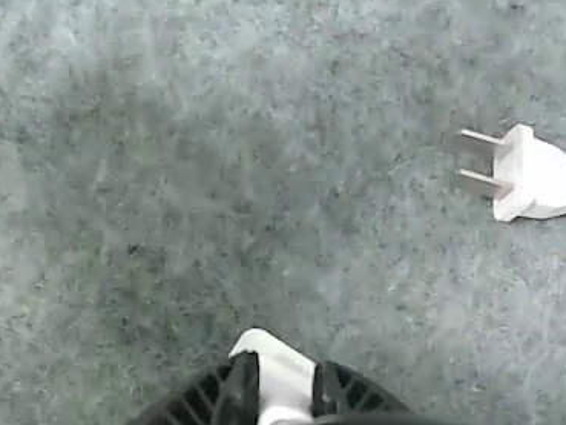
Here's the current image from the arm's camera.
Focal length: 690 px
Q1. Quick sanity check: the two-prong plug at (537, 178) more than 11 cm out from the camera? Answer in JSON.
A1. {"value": true}

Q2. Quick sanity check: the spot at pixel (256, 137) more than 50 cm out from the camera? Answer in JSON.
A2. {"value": false}

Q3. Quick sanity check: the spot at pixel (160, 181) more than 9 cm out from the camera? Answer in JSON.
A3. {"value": true}

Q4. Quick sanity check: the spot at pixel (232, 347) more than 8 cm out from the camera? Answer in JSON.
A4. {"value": true}

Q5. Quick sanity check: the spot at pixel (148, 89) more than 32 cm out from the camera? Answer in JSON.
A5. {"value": false}

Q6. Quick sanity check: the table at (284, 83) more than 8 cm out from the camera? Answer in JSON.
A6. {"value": true}

